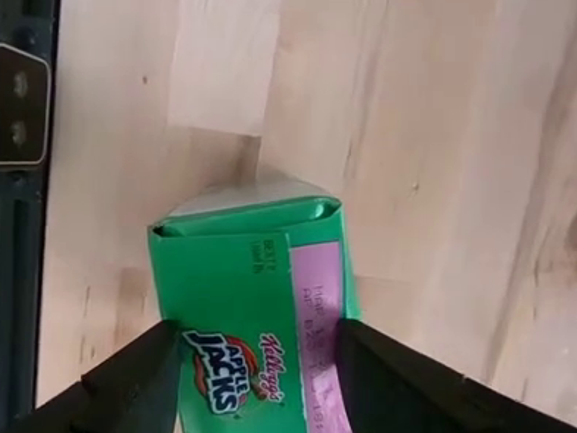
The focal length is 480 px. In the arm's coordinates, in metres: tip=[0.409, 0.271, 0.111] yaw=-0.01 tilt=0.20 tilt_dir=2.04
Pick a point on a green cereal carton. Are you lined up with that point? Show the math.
Green cereal carton: pixel (250, 262)
Going straight down, the gripper lands at: (265, 337)
Error right in the picture: about -0.004 m
Error up in the picture: about 0.019 m
Picture right, in the arm's axes = (cos(yaw), sin(yaw)) = (cos(-0.01), sin(-0.01)) = (1.000, -0.010)
Picture up, in the arm's axes = (-sin(yaw), cos(yaw)) = (0.010, 1.000)
Move = error right * picture right + error up * picture up = -0.004 * (1.000, -0.010) + 0.019 * (0.010, 1.000) = (-0.004, 0.019) m
New position = tip + move = (0.409, 0.271) + (-0.004, 0.019) = (0.405, 0.290) m
Length of the move = sqrt((-0.004)^2 + 0.019^2) = 0.019 m
Lined up (within 0.02 m)? 0.019 < 0.02, so yes
